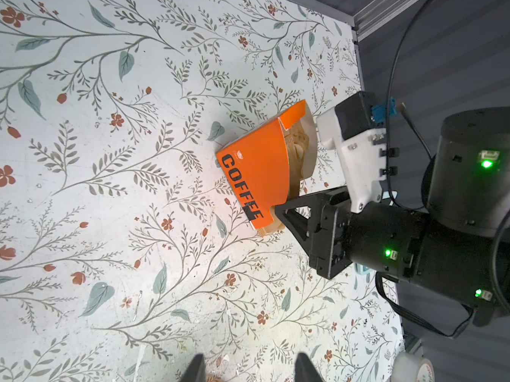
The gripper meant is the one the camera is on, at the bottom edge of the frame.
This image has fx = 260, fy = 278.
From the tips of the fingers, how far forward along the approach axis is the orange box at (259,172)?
226mm
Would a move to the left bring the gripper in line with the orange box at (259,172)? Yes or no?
no
